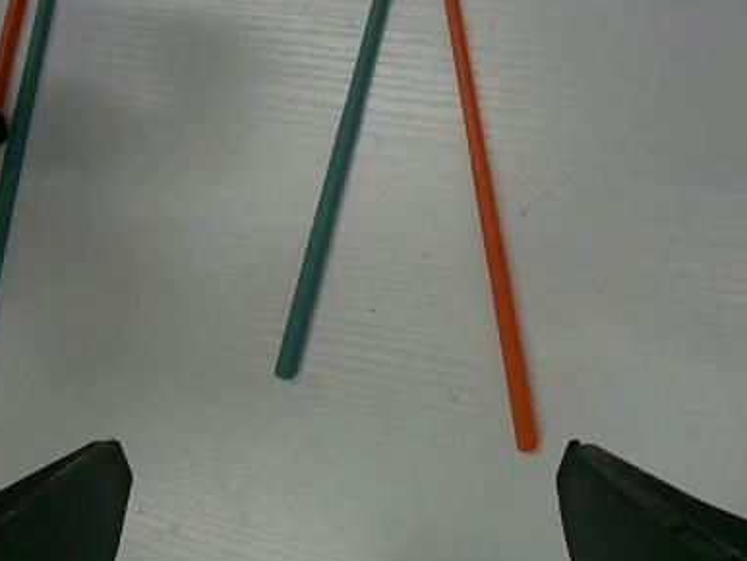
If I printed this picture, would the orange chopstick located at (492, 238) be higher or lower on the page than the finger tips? Higher.
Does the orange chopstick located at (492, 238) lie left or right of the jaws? Right.
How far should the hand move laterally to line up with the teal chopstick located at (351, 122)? Right by 0.004 m.
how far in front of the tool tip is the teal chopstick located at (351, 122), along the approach 0.162 m.
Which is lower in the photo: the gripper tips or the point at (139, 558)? The point at (139, 558).
